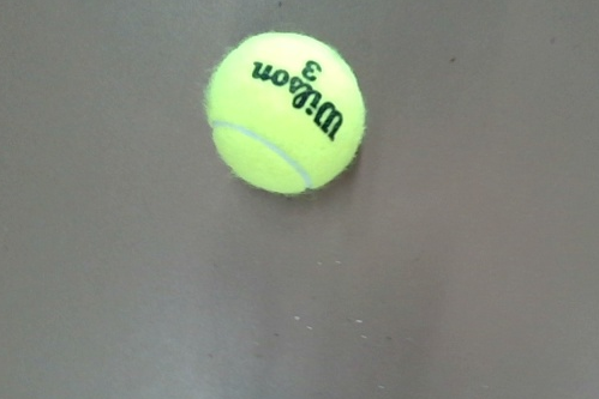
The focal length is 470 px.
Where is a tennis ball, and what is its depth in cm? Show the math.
Position in the image: (285, 102)
Opposite edges: (265, 34), (306, 189)
Size in pixels = sqrt((306 - 265)^2 + (189 - 34)^2) = 160 px
Real size ≈ 6.3 cm
Depth = focal length * real size / size in pixels = 470 * 6.3 / 160 = 18.5 cm
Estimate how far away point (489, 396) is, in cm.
30.6
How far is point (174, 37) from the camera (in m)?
0.22
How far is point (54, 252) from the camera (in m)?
0.24
